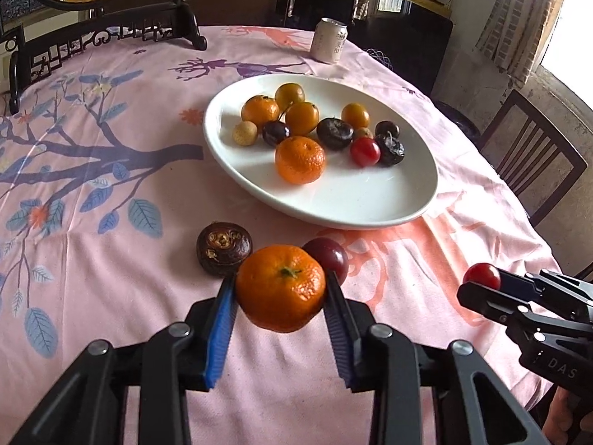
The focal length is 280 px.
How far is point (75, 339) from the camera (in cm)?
13.2
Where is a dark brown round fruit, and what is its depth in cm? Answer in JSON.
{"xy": [222, 243], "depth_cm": 18.5}
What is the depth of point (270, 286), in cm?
10.3
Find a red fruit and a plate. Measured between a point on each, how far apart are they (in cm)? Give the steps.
Red fruit: at (327, 252), depth ≈ 17.8 cm
Plate: at (350, 197), depth ≈ 25.3 cm
Difference across the image ≈ 5.2 cm
Depth difference = 25.3 - 17.8 = 7.5 cm
Distance = sqrt(difference across the image^2 + depth difference^2) = sqrt(5.2^2 + 7.5^2) = 9.1 cm
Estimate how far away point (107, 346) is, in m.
0.062
